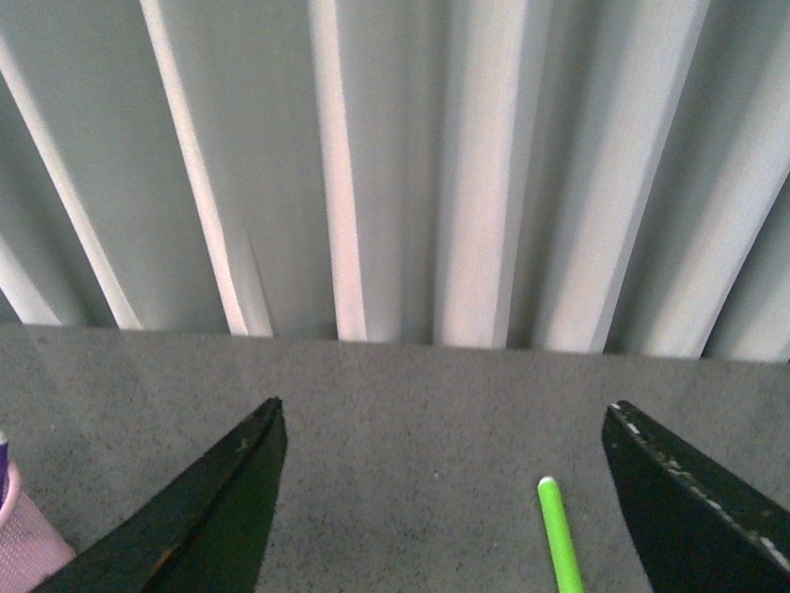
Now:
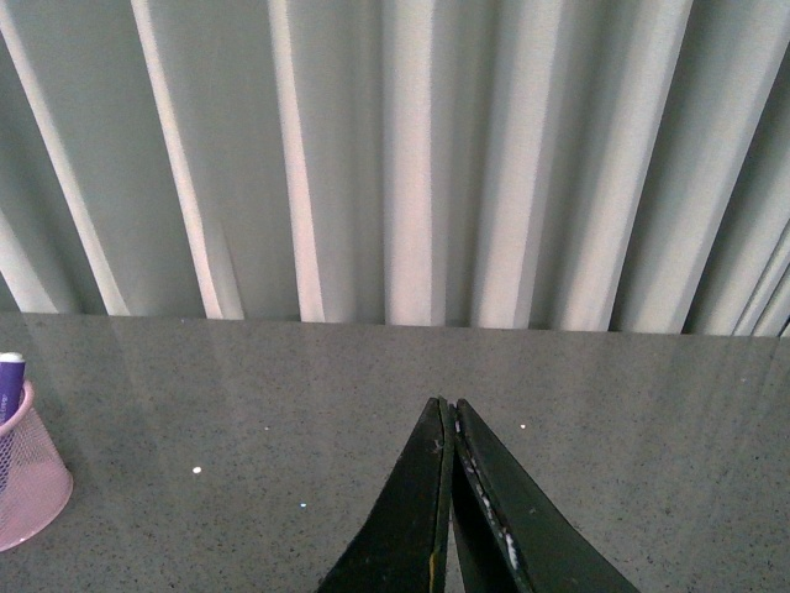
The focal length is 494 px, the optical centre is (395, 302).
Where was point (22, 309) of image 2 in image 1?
[23, 320]
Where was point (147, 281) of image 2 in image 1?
[161, 291]
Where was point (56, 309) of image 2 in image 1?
[59, 321]
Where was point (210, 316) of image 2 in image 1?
[234, 332]
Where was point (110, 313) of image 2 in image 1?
[120, 326]
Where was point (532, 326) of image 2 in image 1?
[607, 351]
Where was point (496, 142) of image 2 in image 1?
[591, 135]
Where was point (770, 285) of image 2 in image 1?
out of view
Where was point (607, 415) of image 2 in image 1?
hidden
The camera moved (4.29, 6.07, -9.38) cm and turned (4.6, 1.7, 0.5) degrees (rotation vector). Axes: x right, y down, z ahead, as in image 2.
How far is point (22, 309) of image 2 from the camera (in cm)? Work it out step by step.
Match in image 1: (23, 320)
Lens distortion: small
Corrected for the turn = (23, 320) rotated by (-4.6, -1.7, -0.5) degrees = (-3, 364)
Parallax in y = 364 - 309 = 55 px
Pixels from centre = 364 - 302 = 62 px
Depth = (focal length * move down - pixels from centre * move ahead) / parallax = (494 * 6.07 - 62 * (-9.38)) / 55 = (2998.58 - (-581.56)) / 55 = 3580.14 / 55 = 65.1 cm
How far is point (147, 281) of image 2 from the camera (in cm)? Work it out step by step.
Match in image 1: (161, 291)
Lens distortion: small
Corrected for the turn = (161, 291) rotated by (-4.6, -1.7, -0.5) degrees = (142, 333)
Parallax in y = 333 - 281 = 52 px
Pixels from centre = 333 - 302 = 31 px
Depth = (focal length * move down - pixels from centre * move ahead) / parallax = (494 * 6.07 - 31 * (-9.38)) / 52 = (2998.58 - (-290.78)) / 52 = 3289.36 / 52 = 63.3 cm
